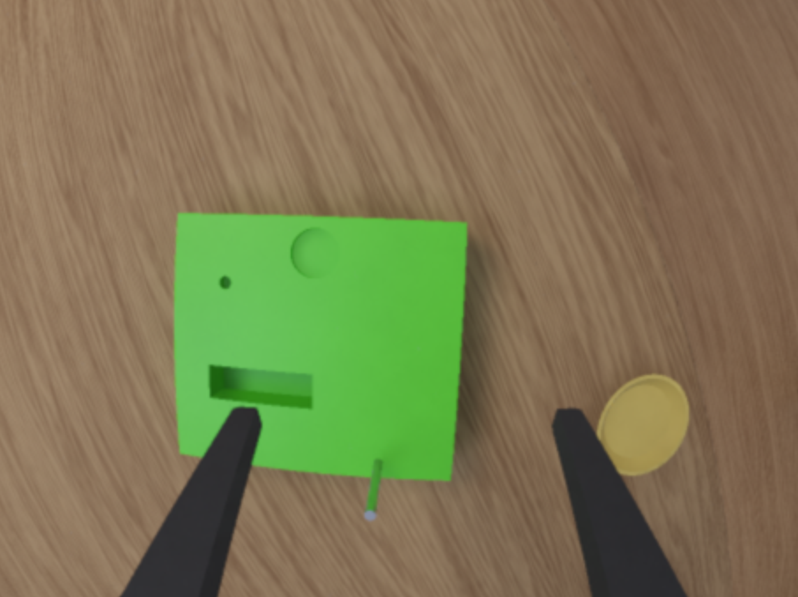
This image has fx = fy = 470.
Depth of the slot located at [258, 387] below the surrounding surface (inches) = 1
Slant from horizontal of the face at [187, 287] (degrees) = 0
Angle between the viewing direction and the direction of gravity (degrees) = 5
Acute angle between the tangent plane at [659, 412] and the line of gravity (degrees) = 90
